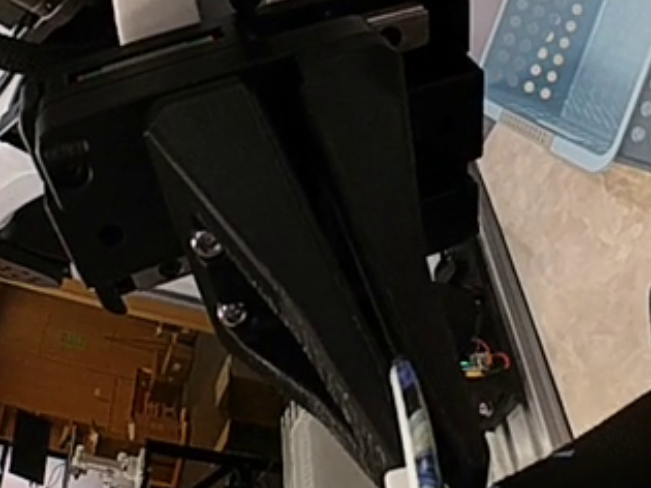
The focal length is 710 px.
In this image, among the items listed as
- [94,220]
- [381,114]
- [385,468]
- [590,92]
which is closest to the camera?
[385,468]

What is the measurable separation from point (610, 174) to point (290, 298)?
0.425m

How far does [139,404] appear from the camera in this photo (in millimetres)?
5167

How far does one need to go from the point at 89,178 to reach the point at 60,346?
550.8 cm

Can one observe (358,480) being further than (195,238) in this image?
Yes

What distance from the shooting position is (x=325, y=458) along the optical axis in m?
0.886

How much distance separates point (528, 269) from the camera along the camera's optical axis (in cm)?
55.4

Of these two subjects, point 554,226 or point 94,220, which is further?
point 554,226

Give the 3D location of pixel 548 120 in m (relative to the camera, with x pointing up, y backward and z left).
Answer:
(0.093, -0.512, -0.170)

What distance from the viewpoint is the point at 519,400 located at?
52.2 centimetres

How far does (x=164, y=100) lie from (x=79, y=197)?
3.0 cm

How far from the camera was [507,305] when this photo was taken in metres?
0.566

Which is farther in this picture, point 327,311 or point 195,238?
point 195,238

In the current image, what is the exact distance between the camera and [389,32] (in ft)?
0.500

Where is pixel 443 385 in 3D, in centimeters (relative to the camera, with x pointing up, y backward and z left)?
(-2.1, -10.2, -1.7)

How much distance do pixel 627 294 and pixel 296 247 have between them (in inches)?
14.86

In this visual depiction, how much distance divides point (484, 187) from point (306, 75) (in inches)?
21.87

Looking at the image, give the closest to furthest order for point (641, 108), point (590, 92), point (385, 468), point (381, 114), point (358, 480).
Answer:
1. point (385, 468)
2. point (381, 114)
3. point (641, 108)
4. point (590, 92)
5. point (358, 480)

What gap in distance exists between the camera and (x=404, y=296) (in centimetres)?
10.7

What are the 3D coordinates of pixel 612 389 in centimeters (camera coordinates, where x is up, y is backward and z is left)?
(-9.8, -42.5, -18.3)

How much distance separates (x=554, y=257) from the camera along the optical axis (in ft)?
1.713

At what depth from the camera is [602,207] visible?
18.83 inches

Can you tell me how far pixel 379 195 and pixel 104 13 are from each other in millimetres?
119
